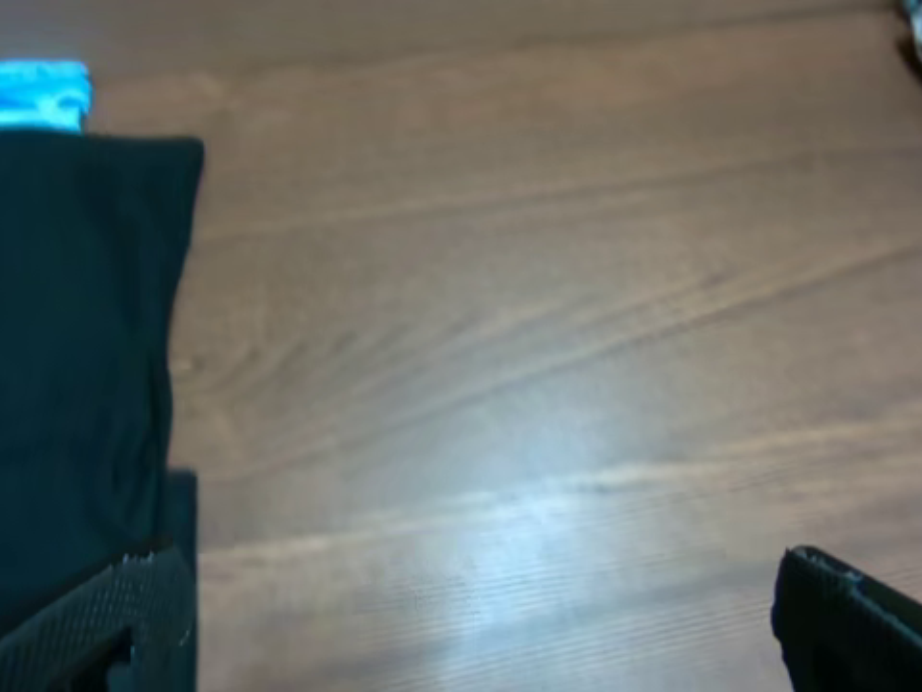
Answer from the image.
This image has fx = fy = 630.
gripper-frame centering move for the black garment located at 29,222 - left 298 mm and down 32 mm
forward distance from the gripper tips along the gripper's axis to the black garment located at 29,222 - 330 mm
